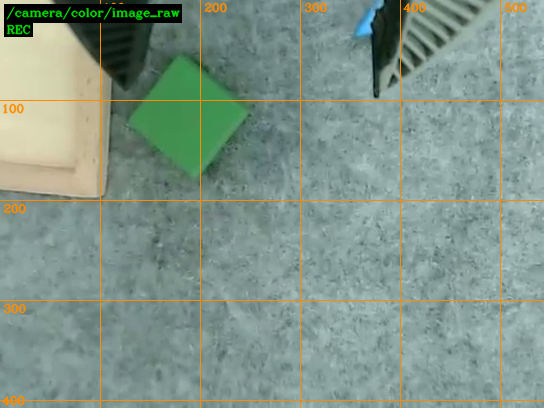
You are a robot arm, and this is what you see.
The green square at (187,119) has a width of 3.4 cm.
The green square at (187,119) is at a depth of 17.9 cm.
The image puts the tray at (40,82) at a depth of 18.0 cm.
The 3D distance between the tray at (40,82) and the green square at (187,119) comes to 5.5 cm.
